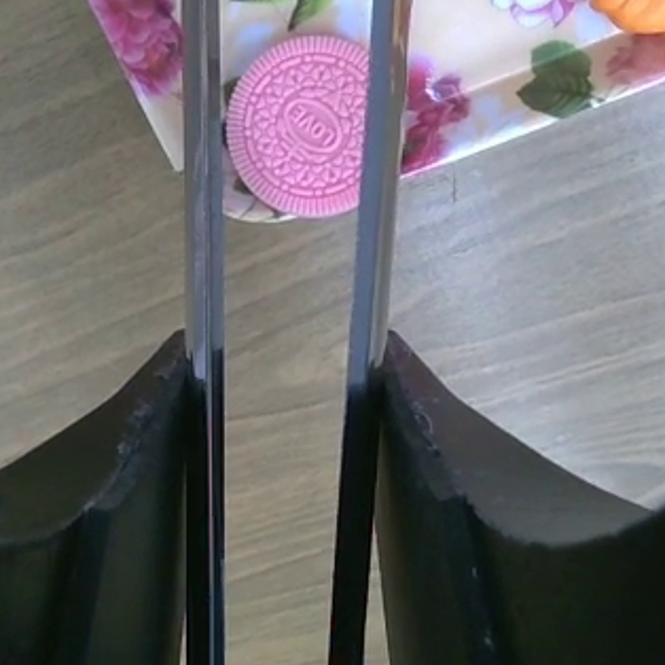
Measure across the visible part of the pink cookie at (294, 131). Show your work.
Real span ≈ 4.2 cm
Endpoints: (289, 213), (301, 40)
Span in the image = sqrt((301 - 289)^2 + (213 - 40)^2) = 173 px
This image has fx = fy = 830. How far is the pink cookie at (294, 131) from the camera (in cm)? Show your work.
Depth = focal length * real span / span in the image = 830 * 4.2 / 173 = 20.2 cm
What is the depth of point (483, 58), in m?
0.208
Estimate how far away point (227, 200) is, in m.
0.213
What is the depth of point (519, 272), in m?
0.235
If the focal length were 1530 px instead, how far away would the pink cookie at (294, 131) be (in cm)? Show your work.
Depth = focal length * real span / span in the image = 1530 * 4.2 / 173 = 37.1 cm
